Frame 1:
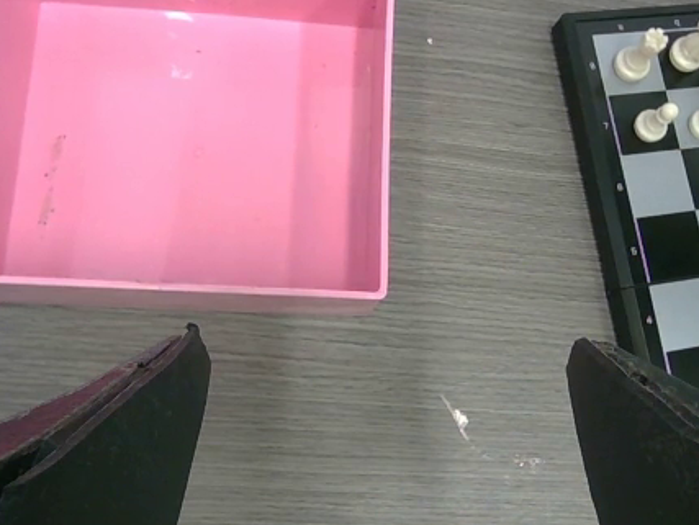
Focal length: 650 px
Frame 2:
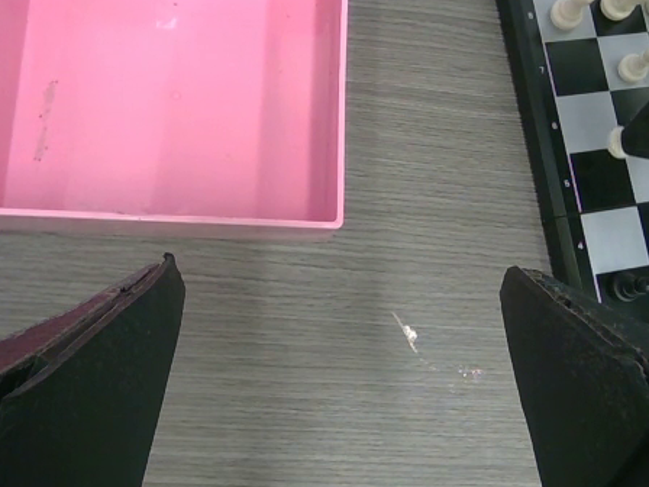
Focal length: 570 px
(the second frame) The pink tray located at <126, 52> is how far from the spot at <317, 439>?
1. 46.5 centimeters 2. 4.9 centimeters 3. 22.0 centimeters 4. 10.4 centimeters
3

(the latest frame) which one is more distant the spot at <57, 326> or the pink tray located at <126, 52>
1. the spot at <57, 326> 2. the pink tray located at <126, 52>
2

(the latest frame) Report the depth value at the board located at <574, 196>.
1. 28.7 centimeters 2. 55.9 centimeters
1

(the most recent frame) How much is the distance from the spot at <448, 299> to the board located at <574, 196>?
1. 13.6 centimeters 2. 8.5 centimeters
2

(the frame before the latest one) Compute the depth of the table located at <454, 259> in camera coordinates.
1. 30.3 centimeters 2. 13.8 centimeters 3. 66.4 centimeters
1

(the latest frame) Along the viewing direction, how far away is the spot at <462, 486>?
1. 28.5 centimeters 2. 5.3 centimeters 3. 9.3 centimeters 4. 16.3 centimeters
1

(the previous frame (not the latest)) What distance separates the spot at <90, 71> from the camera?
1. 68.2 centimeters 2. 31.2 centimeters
2

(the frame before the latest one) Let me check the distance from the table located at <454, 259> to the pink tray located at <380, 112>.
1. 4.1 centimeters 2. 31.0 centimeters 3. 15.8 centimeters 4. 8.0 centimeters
4

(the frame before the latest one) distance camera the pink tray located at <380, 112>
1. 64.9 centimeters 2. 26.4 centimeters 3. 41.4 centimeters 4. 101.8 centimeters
2

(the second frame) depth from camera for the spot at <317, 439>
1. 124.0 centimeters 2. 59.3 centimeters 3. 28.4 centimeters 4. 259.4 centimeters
3

